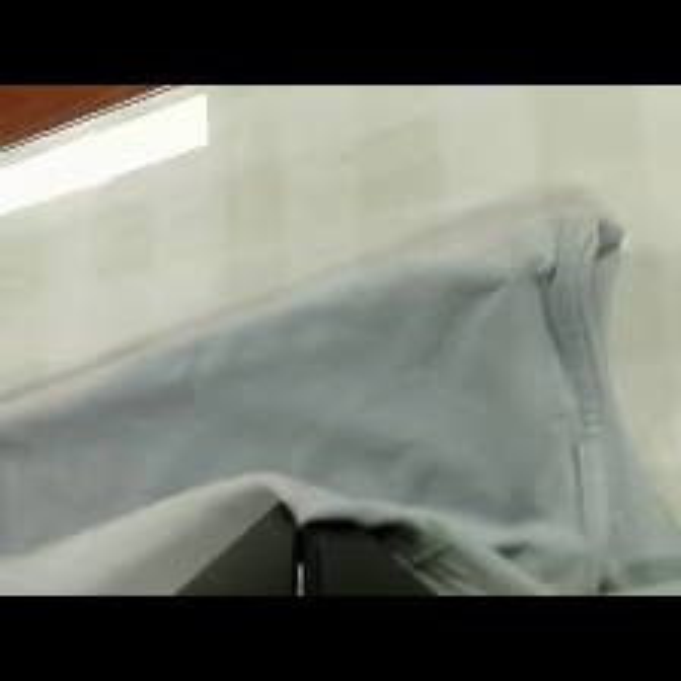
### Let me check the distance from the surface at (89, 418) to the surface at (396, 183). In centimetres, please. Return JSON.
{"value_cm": 18.9}

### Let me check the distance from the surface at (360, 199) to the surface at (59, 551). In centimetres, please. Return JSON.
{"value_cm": 23.0}

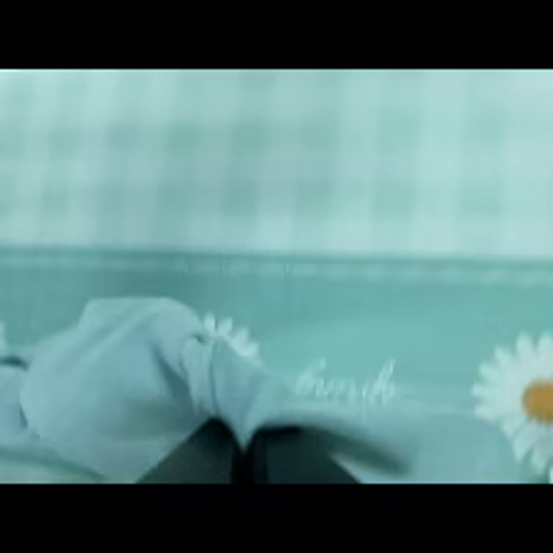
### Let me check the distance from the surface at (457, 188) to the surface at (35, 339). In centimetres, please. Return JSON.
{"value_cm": 47.8}

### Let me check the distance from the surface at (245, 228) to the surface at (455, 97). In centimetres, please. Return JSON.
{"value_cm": 24.5}

